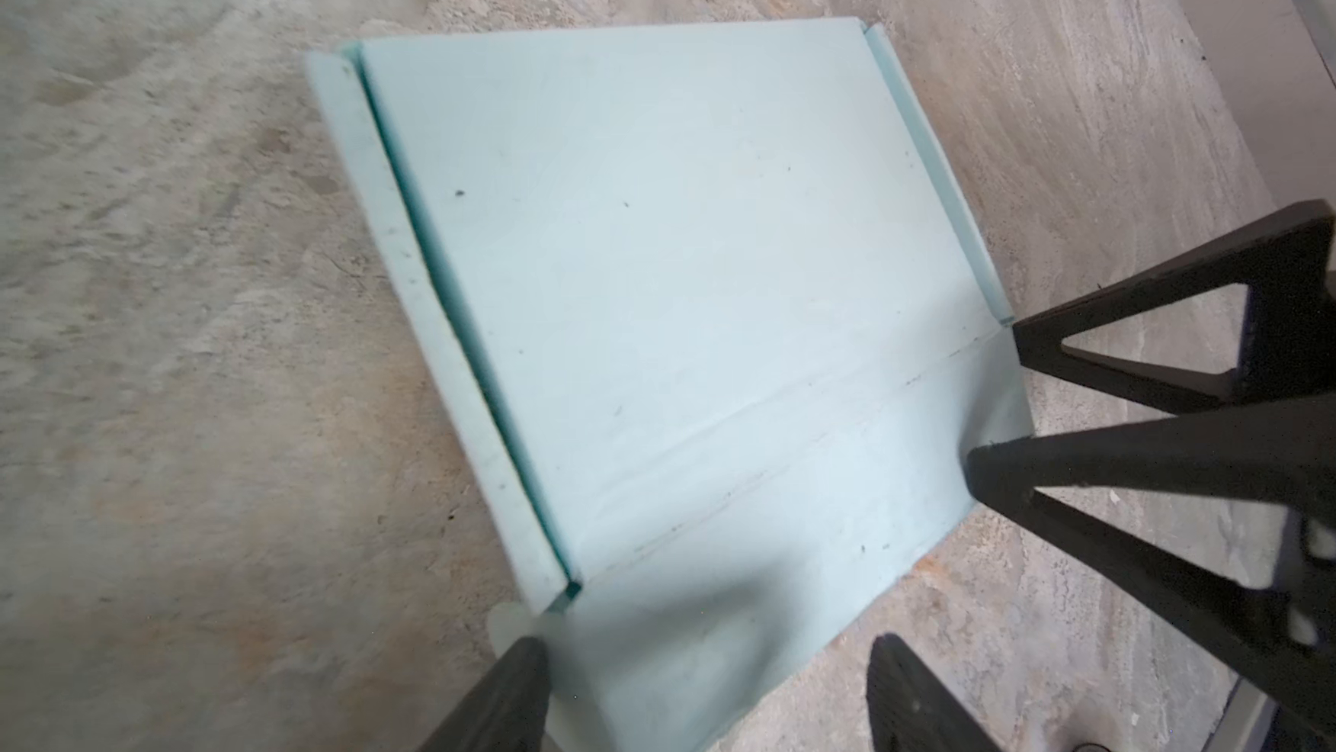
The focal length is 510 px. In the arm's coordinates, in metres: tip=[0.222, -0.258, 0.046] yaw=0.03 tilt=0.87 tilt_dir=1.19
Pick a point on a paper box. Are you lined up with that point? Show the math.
Paper box: at (673, 261)
Going straight down, the gripper lands at: (693, 660)
Error right in the image ≈ -0.007 m
Error up in the image ≈ 0.075 m
Image right, in the arm's axes = (cos(yaw), sin(yaw)) = (cos(0.03), sin(0.03)) = (1.000, 0.030)
Image up, in the arm's axes = (-sin(yaw), cos(yaw)) = (-0.030, 1.000)
Move = error right × image right + error up × image up = -0.007 × (1.000, 0.030) + 0.075 × (-0.030, 1.000) = (-0.009, 0.075) m
Target = tip + move = (0.222, -0.258) + (-0.009, 0.075) = (0.213, -0.183) m
Length of the move = √((-0.009)² + 0.075²) = 0.076 m
Lined up (within 0.02 m)? 0.076 ≥ 0.02, so no
